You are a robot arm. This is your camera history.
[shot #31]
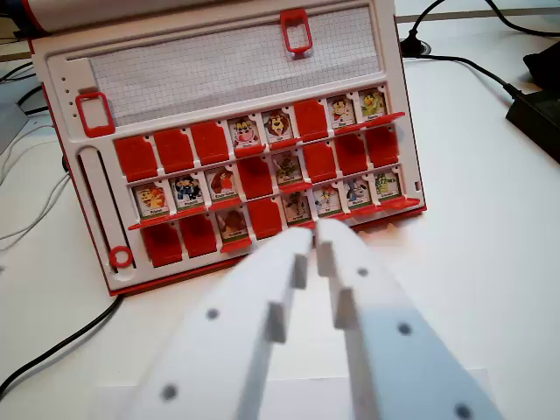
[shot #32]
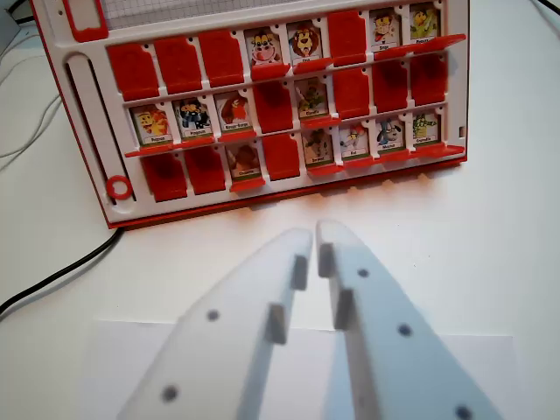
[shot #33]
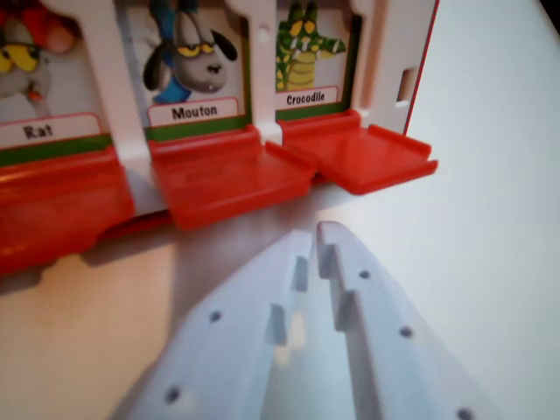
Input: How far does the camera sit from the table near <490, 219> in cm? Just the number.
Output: 12.4
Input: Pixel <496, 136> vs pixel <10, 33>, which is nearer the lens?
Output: pixel <10, 33>
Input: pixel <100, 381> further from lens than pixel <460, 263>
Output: no
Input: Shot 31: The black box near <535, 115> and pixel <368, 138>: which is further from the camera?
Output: black box near <535, 115>
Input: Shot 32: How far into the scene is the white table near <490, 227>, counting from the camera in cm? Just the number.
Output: 24.3
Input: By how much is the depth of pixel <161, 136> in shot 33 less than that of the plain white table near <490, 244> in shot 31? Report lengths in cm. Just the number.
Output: 21.3
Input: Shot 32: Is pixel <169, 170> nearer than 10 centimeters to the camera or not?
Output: no
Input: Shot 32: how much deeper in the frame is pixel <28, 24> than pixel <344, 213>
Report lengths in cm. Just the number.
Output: 13.6
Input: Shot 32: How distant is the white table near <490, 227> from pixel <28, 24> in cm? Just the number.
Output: 58.3
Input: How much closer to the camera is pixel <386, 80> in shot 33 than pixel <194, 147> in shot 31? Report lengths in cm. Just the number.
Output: 18.1
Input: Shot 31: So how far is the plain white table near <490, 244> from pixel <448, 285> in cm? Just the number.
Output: 6.3
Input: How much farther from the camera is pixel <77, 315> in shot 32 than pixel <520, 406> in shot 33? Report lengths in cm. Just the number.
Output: 12.5
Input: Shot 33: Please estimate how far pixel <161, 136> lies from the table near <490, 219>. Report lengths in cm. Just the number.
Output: 12.6
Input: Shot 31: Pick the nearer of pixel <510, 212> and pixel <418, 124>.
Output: pixel <510, 212>
